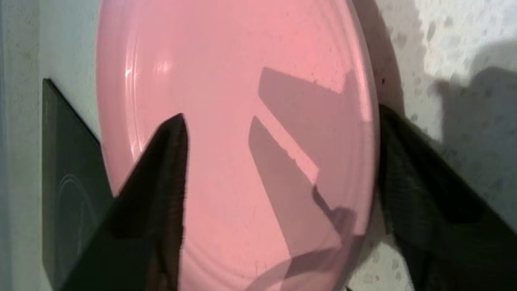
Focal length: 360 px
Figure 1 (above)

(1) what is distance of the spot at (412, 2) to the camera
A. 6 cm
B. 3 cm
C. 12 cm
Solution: C
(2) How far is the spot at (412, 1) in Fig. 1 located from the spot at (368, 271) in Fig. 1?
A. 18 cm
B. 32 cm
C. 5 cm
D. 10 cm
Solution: D
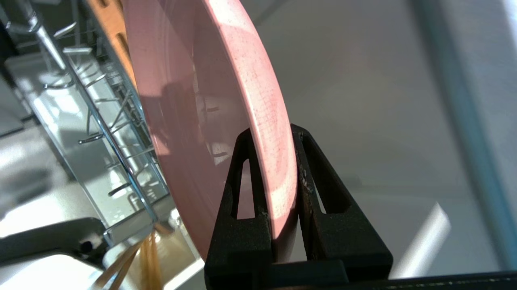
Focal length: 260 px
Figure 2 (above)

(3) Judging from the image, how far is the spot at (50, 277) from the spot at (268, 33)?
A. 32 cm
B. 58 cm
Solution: B
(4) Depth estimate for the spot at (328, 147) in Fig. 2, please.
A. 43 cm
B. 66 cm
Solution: A
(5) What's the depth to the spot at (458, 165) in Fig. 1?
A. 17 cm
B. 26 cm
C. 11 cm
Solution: C
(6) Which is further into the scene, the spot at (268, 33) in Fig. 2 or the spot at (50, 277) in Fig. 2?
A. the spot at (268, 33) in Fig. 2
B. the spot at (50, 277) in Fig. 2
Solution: B
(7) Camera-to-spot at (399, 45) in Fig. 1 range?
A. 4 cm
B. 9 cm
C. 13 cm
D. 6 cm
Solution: C
